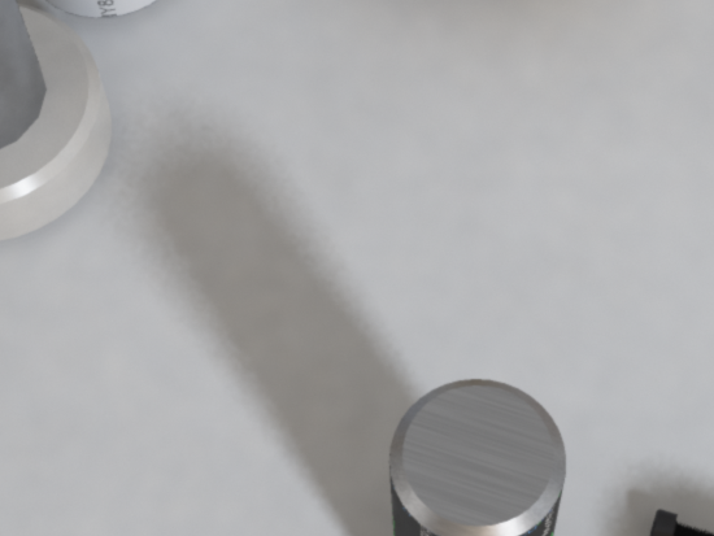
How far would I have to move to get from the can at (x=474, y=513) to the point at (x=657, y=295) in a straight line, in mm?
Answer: around 210 millimeters
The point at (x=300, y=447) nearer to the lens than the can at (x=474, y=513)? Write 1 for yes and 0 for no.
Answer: 0
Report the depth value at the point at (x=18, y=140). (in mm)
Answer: around 660 millimeters
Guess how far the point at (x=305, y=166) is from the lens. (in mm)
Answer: around 690 millimeters
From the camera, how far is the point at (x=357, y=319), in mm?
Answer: around 654 millimeters
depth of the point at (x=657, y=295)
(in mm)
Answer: around 654 millimeters
